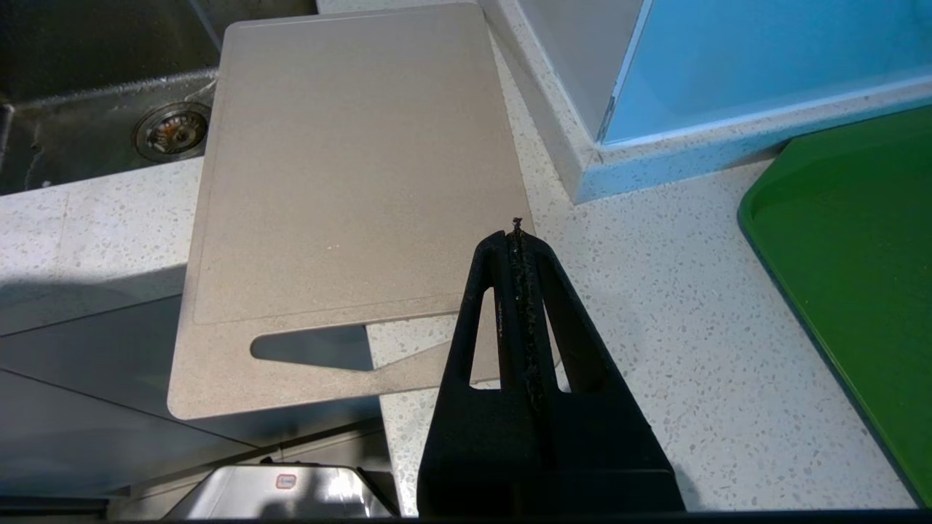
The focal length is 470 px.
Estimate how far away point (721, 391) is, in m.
0.28
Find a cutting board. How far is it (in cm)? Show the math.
Position in the image: (349, 167)
Edge pixels: (193, 222), (525, 192)
Apparent size = sqrt((525 - 193)**2 + (222 - 192)**2) = 333 px
Physical size ~ 25.1 cm
Depth = focal length * physical size / apparent size = 470 * 25.1 / 333 = 35.4 cm
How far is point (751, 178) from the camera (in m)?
0.35
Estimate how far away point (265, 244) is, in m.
0.34
